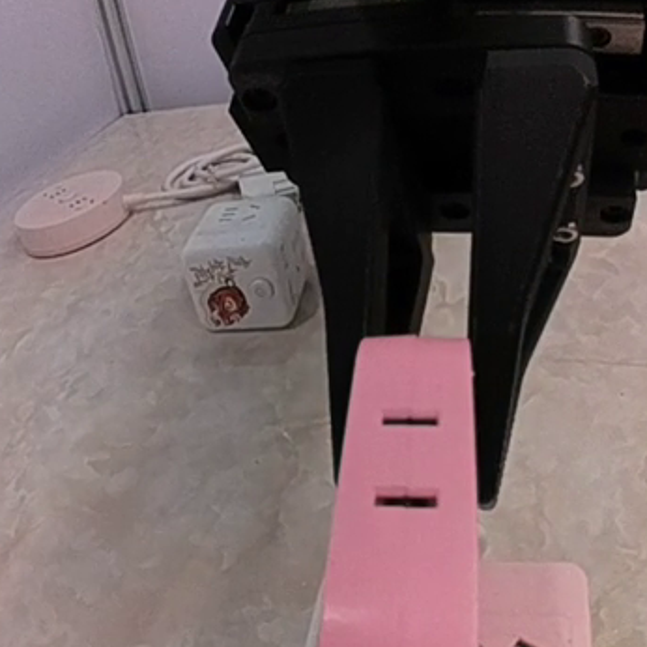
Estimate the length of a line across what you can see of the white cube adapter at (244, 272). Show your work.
Real size ≈ 7.4 cm
Endpoints: (241, 200), (247, 327)
Apparent size = √((247 − 241)² + (327 − 200)²) = 127 px
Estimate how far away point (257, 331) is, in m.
0.371
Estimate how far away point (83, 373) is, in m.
0.362
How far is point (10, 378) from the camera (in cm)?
36.8
